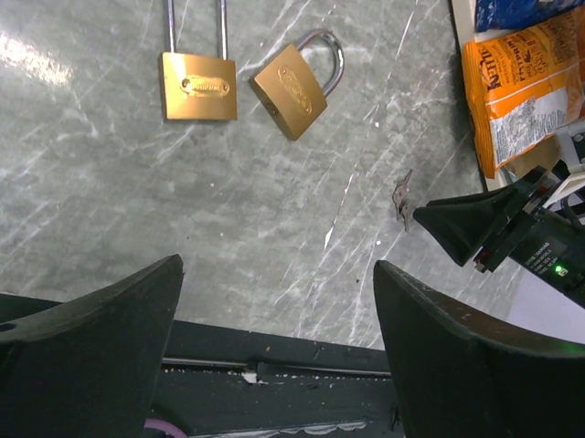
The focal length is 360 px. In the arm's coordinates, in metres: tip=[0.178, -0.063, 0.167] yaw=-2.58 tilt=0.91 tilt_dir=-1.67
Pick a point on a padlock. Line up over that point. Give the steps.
Padlock: at (287, 87)
Spot straight below the gripper: (154, 208)
Gap right in the picture: about 0.112 m
Gap up in the picture: about 0.097 m
Picture right, in the arm's axes = (cos(yaw), sin(yaw)) = (cos(-2.58), sin(-2.58)) = (-0.846, -0.533)
Picture up, in the arm's axes = (-sin(yaw), cos(yaw)) = (0.533, -0.846)
Move = gap right * picture right + gap up * picture up = 0.112 * (-0.846, -0.533) + 0.097 * (0.533, -0.846) = (-0.043, -0.142) m
Goal = tip + move = (0.178, -0.063) + (-0.043, -0.142) = (0.135, -0.205) m
Length of the move = sqrt((-0.043)^2 + (-0.142)^2) = 0.148 m
Lined up before the move (within 0.02 m)? 0.148 >= 0.02, so no
